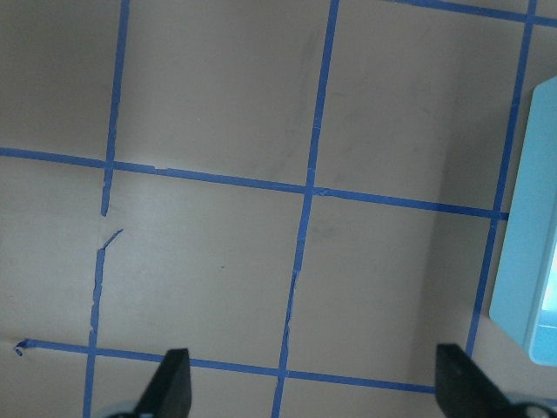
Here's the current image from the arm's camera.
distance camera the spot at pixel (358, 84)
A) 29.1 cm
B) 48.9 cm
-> B
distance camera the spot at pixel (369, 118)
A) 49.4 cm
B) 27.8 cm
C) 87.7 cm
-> A
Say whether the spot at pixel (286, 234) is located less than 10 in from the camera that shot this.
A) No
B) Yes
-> A
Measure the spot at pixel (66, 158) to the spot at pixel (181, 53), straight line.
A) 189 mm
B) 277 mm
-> A
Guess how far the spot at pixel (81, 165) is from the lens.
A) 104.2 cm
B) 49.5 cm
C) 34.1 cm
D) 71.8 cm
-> B
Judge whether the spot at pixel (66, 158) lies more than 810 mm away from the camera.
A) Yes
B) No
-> B
